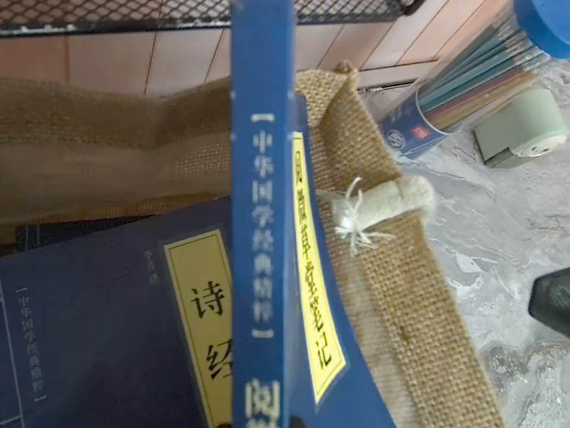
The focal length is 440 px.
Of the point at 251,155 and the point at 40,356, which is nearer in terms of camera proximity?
the point at 251,155

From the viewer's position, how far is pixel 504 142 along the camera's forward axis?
54.3 cm

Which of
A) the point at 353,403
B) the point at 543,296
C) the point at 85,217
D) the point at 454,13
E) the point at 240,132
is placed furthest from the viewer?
the point at 454,13

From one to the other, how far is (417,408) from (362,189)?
87 mm

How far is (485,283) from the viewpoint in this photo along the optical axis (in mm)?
505

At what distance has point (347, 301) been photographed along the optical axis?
0.653 feet

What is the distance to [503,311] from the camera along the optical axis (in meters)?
0.500

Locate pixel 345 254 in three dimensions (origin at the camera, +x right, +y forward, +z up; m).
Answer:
(0.026, 0.197, -0.016)

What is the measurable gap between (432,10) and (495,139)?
0.552ft

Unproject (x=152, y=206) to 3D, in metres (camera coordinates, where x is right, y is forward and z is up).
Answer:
(-0.076, 0.242, 0.004)

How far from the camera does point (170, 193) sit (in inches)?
8.95

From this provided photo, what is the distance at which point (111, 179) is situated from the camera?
19.3cm

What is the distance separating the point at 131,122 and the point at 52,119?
0.088 ft

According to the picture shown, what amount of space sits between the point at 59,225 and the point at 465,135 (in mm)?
503

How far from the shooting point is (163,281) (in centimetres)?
21.6

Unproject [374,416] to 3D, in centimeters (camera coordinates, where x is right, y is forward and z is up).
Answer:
(3.4, 17.7, -7.4)

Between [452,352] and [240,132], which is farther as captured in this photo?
[452,352]

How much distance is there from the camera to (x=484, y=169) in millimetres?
566

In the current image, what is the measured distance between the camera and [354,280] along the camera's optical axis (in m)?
0.196

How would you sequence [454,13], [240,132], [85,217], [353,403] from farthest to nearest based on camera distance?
[454,13]
[85,217]
[353,403]
[240,132]

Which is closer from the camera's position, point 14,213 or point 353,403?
point 353,403

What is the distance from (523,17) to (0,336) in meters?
0.399

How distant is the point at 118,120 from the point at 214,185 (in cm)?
7.9
